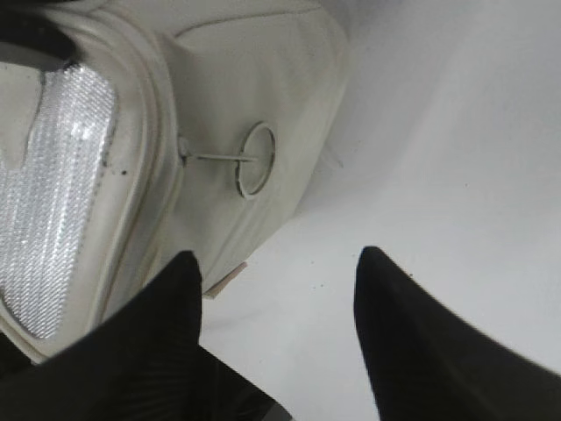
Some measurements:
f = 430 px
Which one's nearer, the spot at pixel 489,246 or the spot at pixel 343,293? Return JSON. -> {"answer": "spot at pixel 489,246"}
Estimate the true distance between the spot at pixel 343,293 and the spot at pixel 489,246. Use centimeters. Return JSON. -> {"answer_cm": 9}
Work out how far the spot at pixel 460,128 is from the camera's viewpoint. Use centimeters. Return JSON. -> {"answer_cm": 22}
